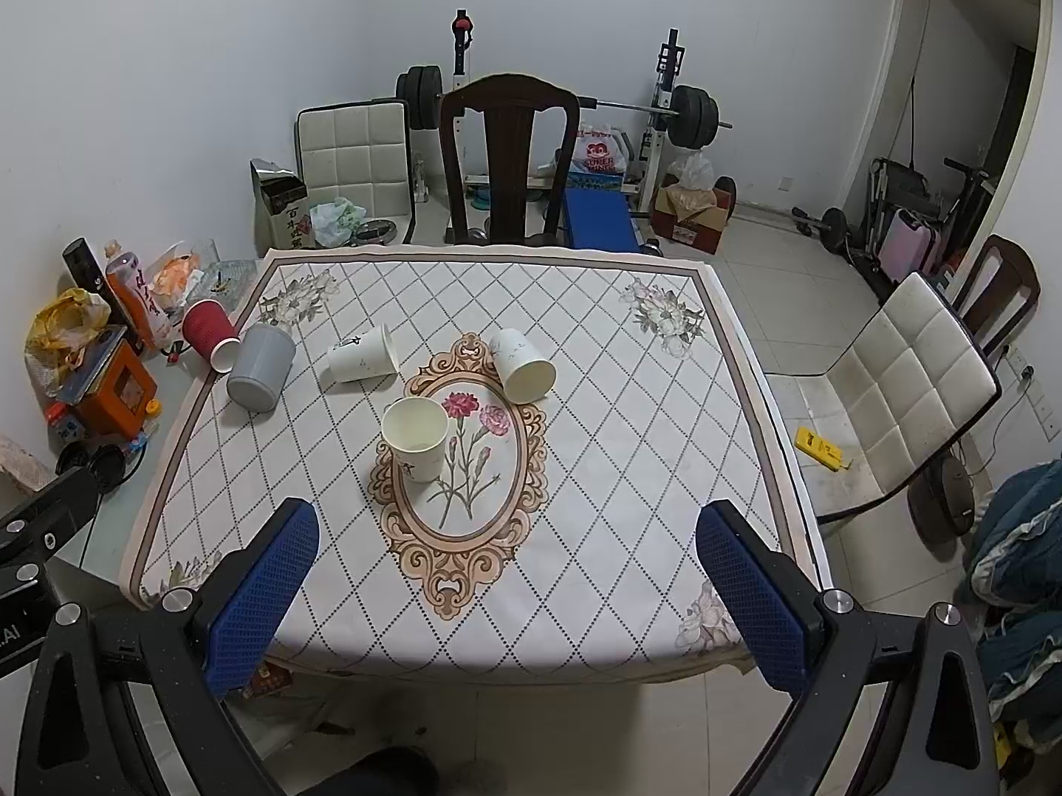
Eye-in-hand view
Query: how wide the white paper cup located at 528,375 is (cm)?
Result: 6.3 centimeters.
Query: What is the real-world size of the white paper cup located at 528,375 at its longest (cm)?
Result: 10.4 centimeters.
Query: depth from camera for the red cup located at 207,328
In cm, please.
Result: 60.2 centimeters.
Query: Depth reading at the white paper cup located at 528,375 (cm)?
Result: 58.1 centimeters.
